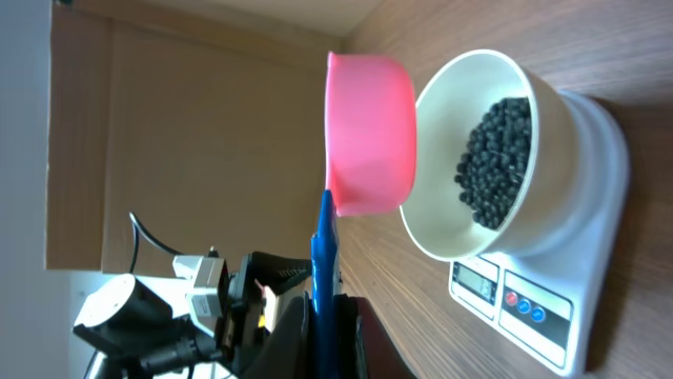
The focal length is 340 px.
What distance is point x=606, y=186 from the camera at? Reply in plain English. Approximately 23.2 cm.
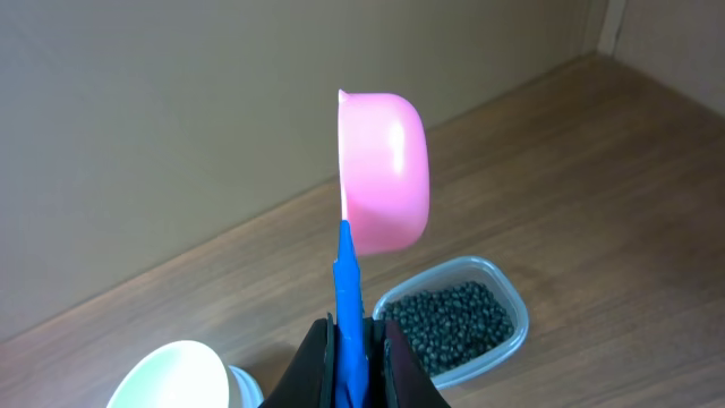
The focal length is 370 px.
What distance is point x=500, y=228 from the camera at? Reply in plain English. Approximately 52.1 cm.
